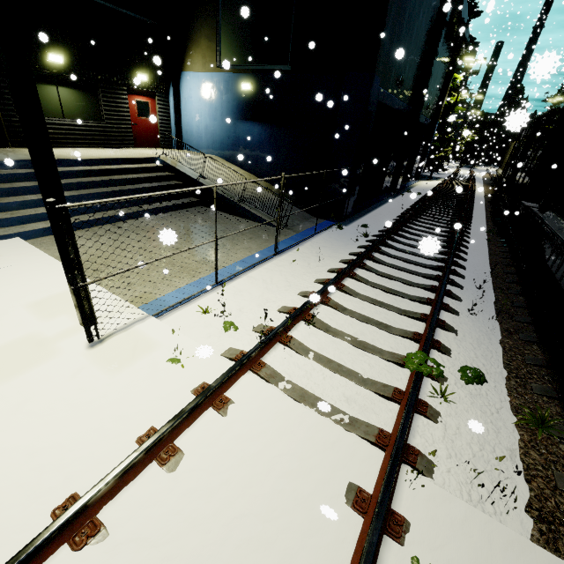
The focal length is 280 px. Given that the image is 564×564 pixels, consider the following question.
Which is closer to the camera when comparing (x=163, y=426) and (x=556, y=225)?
(x=163, y=426)

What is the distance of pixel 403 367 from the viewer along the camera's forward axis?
436 cm

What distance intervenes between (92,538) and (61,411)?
4.65ft

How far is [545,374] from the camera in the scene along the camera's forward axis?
460 cm

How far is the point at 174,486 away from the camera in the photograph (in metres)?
2.61

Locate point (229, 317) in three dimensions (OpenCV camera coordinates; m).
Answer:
(-0.97, 0.66, 5.20)

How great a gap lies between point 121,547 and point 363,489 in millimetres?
2110

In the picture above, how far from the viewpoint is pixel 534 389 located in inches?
170

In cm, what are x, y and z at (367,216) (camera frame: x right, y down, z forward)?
(393, -304, 1304)

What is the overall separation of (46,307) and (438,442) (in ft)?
19.9

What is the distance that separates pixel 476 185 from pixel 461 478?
109ft

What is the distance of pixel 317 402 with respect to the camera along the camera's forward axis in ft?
12.0

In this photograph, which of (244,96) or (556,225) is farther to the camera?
(244,96)

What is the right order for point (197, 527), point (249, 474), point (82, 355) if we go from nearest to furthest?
point (197, 527) → point (249, 474) → point (82, 355)

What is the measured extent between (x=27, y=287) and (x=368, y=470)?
20.4ft

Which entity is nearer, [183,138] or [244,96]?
[244,96]

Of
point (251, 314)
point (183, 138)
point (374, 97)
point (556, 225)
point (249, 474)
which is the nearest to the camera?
point (249, 474)

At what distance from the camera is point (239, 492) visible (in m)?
2.62

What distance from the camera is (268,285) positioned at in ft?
20.9

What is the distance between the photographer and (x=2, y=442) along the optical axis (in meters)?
2.78

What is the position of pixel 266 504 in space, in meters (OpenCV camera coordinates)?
(-0.14, 2.02, 2.56)

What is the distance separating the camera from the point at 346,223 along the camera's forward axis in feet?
38.1

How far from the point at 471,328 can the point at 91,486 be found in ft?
20.9
